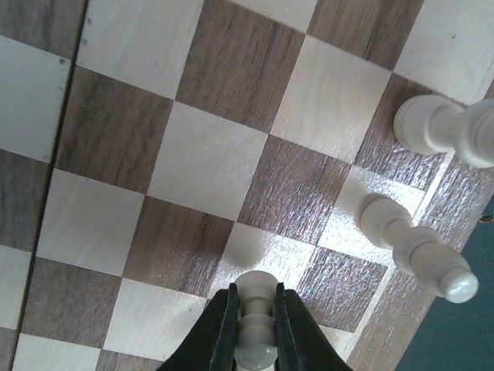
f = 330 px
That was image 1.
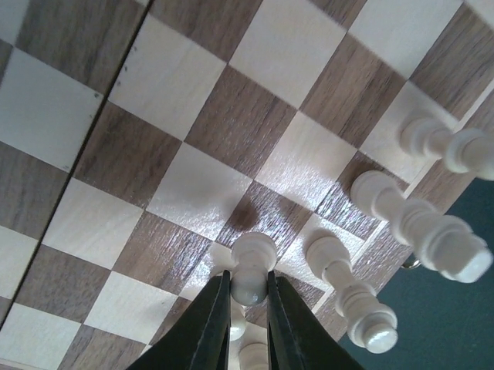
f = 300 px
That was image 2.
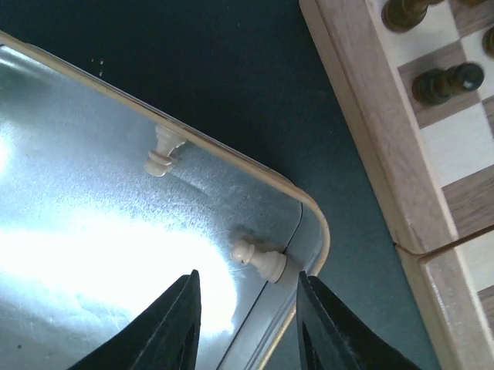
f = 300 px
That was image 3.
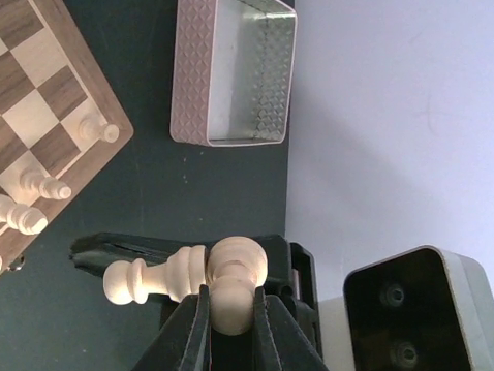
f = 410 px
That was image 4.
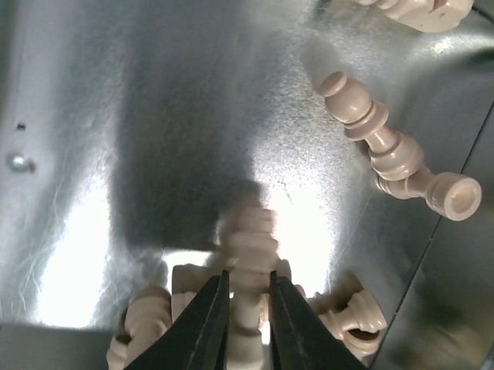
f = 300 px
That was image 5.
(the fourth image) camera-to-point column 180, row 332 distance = 7.0cm
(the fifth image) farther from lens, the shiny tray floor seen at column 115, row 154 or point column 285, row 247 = point column 285, row 247
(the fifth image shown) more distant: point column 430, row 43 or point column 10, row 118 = point column 430, row 43
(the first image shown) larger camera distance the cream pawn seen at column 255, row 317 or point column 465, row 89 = point column 465, row 89
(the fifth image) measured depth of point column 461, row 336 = 15.8cm
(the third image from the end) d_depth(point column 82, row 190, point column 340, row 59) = 2.7cm
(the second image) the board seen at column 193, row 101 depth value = 10.4cm
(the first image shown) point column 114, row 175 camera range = 10.1cm
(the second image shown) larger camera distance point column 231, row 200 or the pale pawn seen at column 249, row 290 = point column 231, row 200
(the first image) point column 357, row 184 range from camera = 10.9cm
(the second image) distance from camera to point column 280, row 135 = 11.2cm
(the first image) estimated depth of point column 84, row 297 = 11.1cm
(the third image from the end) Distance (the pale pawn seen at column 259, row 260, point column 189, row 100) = 9.1cm
